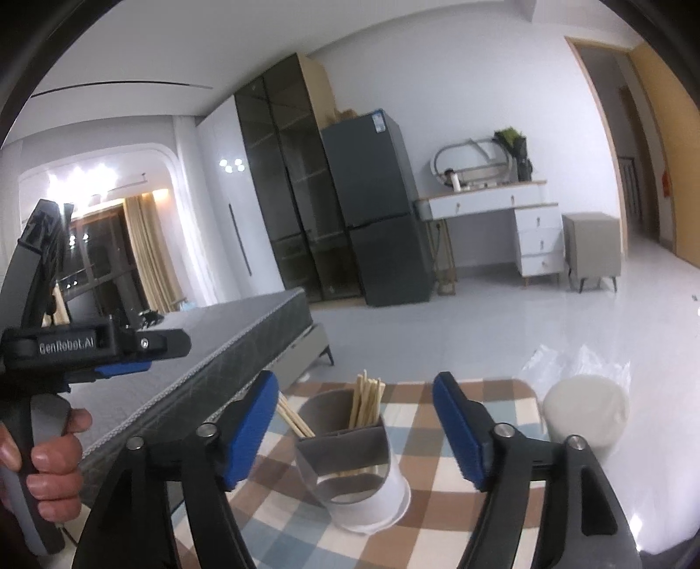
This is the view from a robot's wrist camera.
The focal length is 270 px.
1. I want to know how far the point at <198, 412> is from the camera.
0.68 meters.
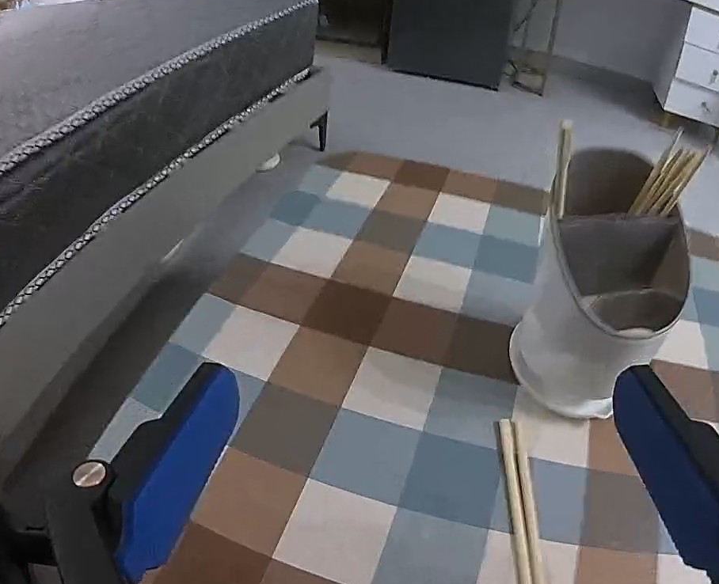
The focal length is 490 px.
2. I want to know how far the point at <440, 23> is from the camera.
1.65 meters.
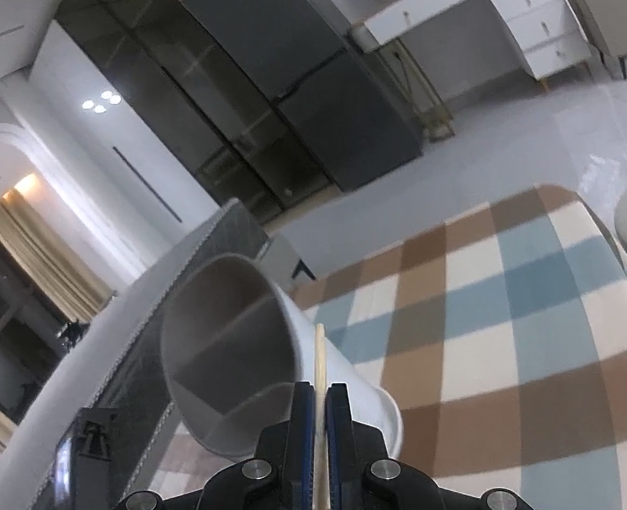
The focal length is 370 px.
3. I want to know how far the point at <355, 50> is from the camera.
1.56 meters.
